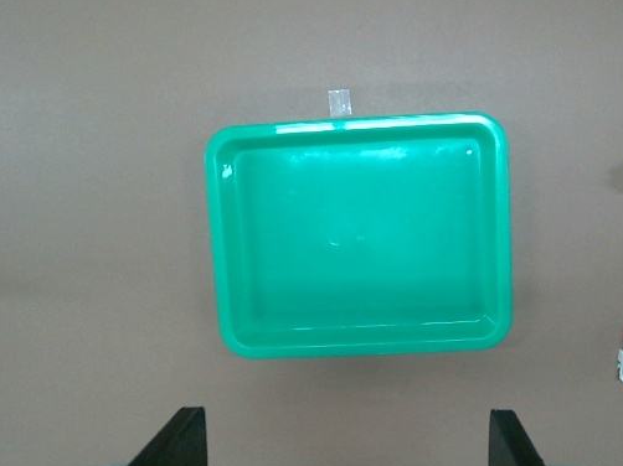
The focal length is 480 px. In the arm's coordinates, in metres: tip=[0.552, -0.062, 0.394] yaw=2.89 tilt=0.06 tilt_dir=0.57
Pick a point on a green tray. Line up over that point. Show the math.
Green tray: at (360, 242)
Spot straight below the gripper: (384, 246)
Gap right in the picture ≈ -0.028 m
Gap up in the picture ≈ 0.006 m
Picture right, in the arm's axes = (cos(yaw), sin(yaw)) = (cos(2.89), sin(2.89)) = (-0.969, 0.249)
Picture up, in the arm's axes = (-sin(yaw), cos(yaw)) = (-0.249, -0.969)
Move = gap right × picture right + gap up × picture up = -0.028 × (-0.969, 0.249) + 0.006 × (-0.249, -0.969) = (0.026, -0.013) m
Target = tip + move = (0.552, -0.062) + (0.026, -0.013) = (0.578, -0.075) m
Length of the move = √(0.026² + (-0.013)²) = 0.029 m
Lined up before moving (within 0.02 m)? 0.029 ≥ 0.02, so no
